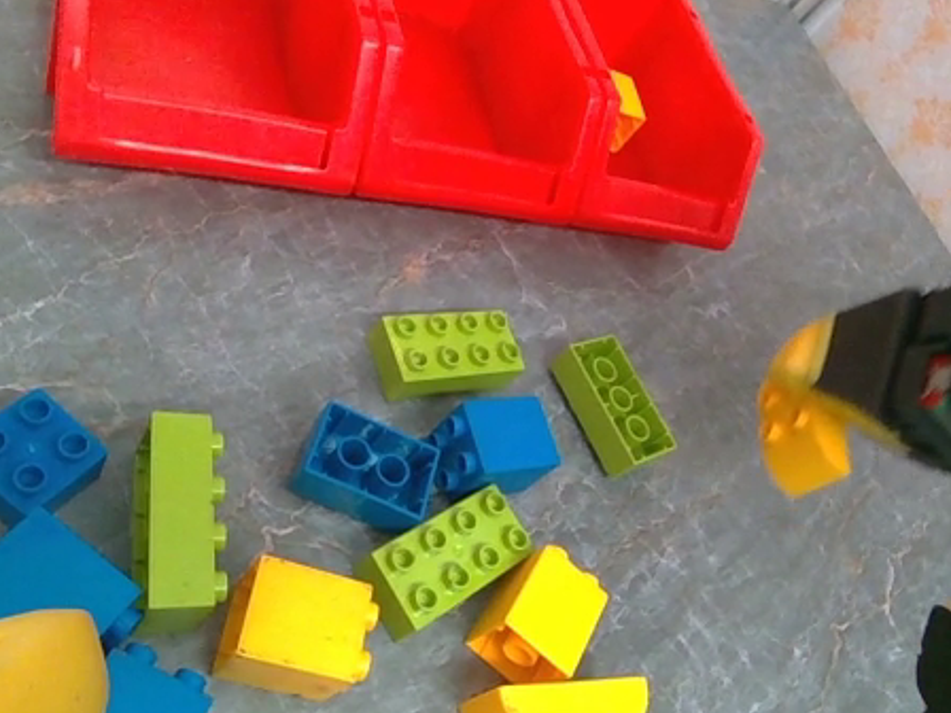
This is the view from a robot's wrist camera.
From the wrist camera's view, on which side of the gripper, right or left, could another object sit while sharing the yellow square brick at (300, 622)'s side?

left

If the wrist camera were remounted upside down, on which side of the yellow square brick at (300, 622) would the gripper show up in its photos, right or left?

left

